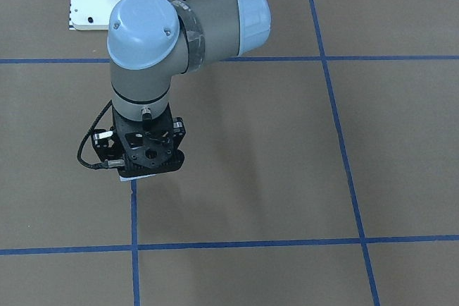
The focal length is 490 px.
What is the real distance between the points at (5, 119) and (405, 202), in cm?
76.3
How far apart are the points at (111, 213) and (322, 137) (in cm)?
43.2
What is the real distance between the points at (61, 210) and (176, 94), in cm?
32.3
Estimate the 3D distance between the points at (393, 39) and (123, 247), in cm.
74.6
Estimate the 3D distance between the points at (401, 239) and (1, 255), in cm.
69.9
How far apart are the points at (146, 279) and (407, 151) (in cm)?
55.8
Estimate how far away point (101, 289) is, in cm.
80.5
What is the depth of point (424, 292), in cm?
82.3
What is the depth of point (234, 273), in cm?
82.4
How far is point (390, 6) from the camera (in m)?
1.089
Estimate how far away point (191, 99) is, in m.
0.965
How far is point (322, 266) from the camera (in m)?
0.841
